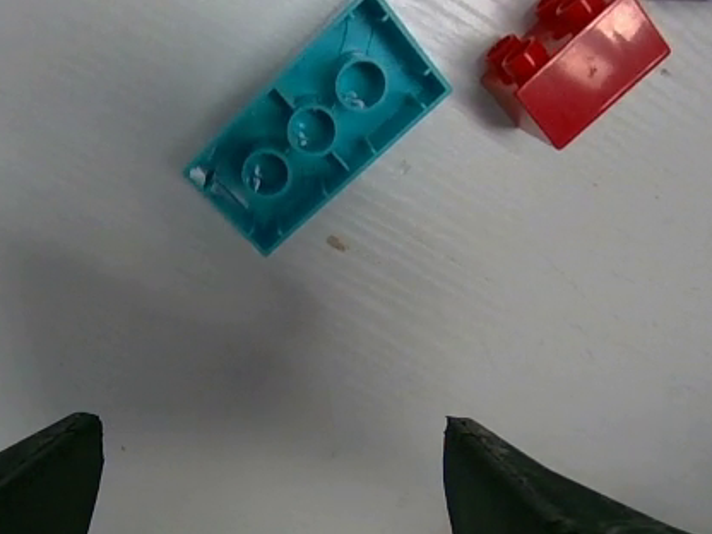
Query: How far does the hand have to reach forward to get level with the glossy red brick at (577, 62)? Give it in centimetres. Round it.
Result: 7 cm.
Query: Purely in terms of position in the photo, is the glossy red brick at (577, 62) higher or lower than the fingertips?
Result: Higher.
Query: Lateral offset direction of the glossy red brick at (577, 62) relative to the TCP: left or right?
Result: Right.
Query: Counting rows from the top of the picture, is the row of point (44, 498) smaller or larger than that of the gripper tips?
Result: Larger.
